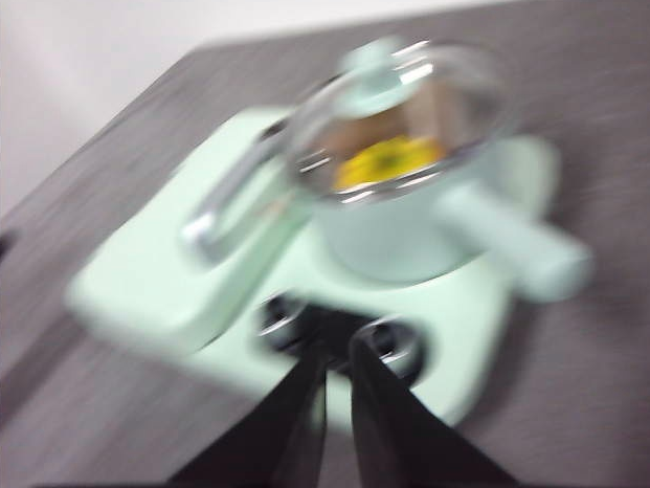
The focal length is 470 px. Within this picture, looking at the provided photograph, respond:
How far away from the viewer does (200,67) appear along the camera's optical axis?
3.091ft

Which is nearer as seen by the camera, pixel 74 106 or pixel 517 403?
pixel 517 403

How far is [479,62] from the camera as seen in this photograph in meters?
0.318

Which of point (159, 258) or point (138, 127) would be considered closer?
point (159, 258)

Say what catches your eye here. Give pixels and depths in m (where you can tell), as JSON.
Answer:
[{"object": "steamer", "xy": [390, 239], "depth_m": 0.298}, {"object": "yellow pumpkin", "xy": [386, 161], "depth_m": 0.342}, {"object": "glass lid", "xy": [397, 98]}]

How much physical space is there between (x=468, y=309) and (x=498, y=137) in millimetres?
107

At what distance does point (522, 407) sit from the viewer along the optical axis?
11.78 inches

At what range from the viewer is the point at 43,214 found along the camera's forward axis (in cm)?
74.3

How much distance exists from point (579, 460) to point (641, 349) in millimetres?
84

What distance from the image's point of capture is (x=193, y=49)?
1.046m

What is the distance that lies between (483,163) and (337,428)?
0.674ft

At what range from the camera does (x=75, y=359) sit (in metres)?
0.486

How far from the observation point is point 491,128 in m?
0.274

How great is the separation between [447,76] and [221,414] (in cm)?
30.9

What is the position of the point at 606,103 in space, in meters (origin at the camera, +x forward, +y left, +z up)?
(0.457, -0.276, 0.138)

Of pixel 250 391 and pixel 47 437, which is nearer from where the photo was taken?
pixel 250 391

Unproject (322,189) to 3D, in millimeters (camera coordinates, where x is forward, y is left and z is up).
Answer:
(291, 1, 34)

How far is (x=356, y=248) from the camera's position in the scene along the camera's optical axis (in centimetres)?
31.8
